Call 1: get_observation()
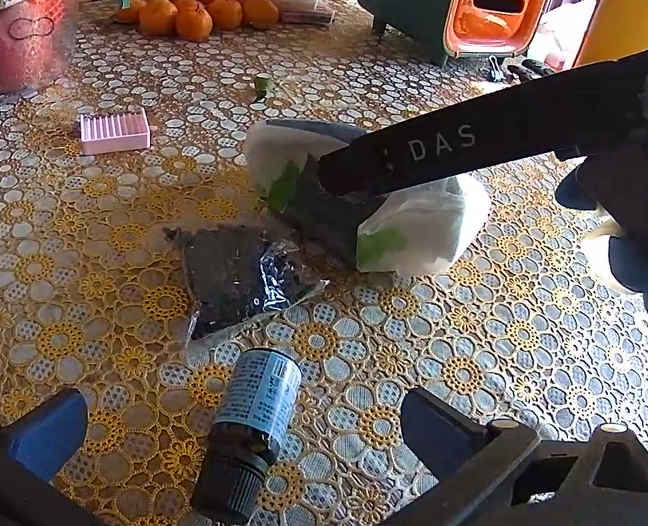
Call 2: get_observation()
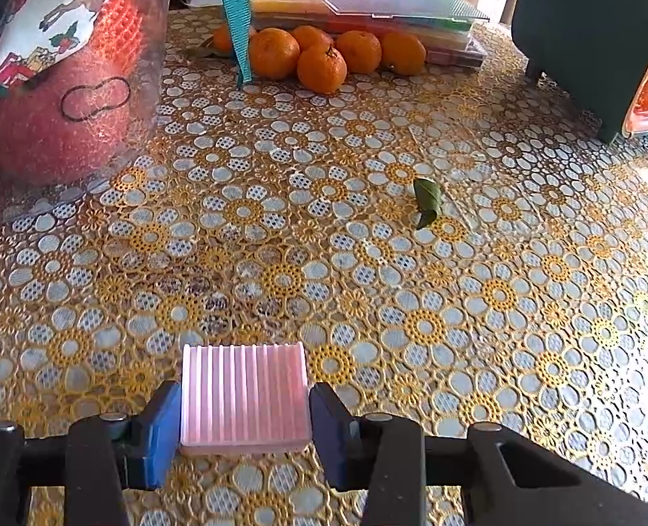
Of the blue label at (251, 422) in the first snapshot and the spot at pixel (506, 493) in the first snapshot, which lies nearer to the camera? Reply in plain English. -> Going with the spot at pixel (506, 493) in the first snapshot.
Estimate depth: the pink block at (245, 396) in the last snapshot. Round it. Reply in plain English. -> Close to 0.14 m.
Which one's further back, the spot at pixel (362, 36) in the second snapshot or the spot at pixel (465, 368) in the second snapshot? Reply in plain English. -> The spot at pixel (362, 36) in the second snapshot is deeper.
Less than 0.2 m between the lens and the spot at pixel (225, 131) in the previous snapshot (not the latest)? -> nope
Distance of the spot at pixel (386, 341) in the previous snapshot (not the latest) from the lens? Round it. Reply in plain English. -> That's 0.22 m.
